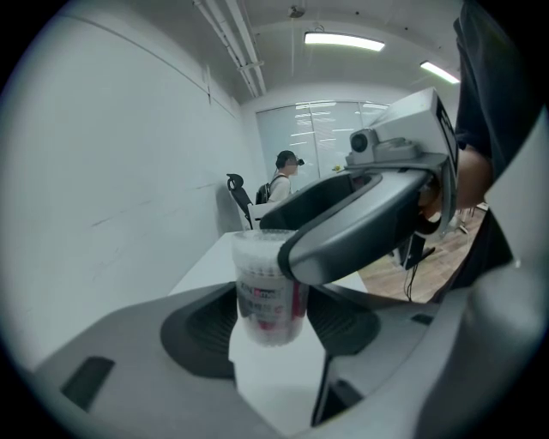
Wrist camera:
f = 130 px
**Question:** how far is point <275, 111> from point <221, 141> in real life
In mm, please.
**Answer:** Approximately 1631 millimetres.

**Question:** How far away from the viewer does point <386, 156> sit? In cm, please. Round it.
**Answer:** Approximately 8 centimetres.

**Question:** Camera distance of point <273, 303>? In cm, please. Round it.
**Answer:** Approximately 7 centimetres.

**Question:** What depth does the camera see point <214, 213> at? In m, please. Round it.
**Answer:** Approximately 1.12 metres.

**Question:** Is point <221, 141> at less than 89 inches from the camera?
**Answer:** Yep.

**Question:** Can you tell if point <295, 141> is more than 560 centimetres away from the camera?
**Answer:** Nope.

